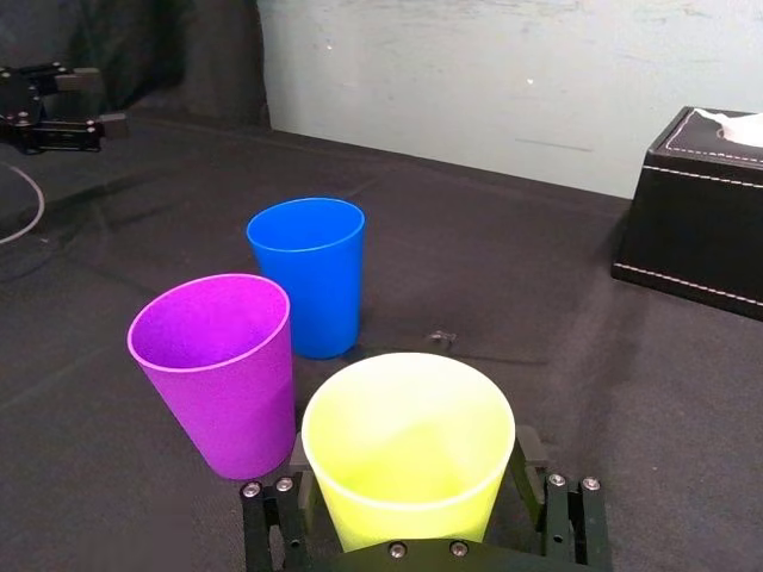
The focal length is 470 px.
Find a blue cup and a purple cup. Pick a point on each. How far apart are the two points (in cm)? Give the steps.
Blue cup: at (318, 280), depth ≈ 24.3 cm
Purple cup: at (210, 342), depth ≈ 22.7 cm
Gap in the image plane ≈ 5.9 cm
Depth gap = 24.3 - 22.7 = 1.6 cm
Straight-line distance = sqrt(gap in the image plane^2 + depth gap^2) = sqrt(5.9^2 + 1.6^2) = 6.1 cm
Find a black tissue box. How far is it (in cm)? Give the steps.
Location: (693, 237)
Opposite edges: (686, 297), (730, 142)
Apparent size = sqrt((730 - 686)^2 + (297 - 142)^2) = 161 px
Physical size ≈ 10.1 cm
Depth = focal length * physical size / apparent size = 470 * 10.1 / 161 = 29.5 cm
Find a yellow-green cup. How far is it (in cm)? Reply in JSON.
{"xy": [409, 431], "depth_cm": 17.7}
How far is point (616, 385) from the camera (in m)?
0.260
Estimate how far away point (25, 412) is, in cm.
26.0
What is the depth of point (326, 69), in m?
0.915
